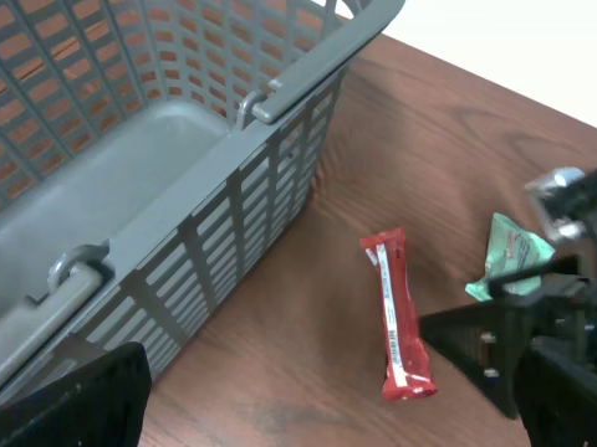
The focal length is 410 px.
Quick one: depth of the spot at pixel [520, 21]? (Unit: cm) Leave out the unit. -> 52.5
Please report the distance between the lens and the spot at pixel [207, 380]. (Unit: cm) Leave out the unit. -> 39.0
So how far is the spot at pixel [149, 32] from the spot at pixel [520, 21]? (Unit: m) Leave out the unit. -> 0.473
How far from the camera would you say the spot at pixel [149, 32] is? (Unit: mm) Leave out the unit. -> 431
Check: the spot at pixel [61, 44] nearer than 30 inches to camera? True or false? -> True
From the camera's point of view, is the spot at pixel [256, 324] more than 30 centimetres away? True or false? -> True
